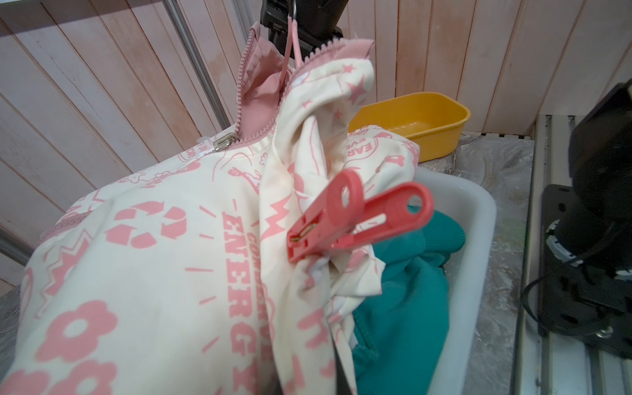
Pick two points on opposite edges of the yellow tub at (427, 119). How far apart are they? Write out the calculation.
Actual size ≈ 18.4 cm
Edge pixels: (374, 103), (459, 139)
Apparent size = √((459 - 374)² + (139 - 103)²) = 92 px
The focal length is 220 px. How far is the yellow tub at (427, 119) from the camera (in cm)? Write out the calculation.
Depth = focal length · actual size / apparent size = 220 · 18.4 / 92 = 44.0 cm
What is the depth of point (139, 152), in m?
0.55
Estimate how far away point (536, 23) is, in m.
0.37
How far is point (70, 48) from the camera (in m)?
0.43
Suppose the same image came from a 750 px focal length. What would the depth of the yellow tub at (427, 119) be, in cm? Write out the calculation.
Depth = focal length · actual size / apparent size = 750 · 18.4 / 92 = 150.0 cm
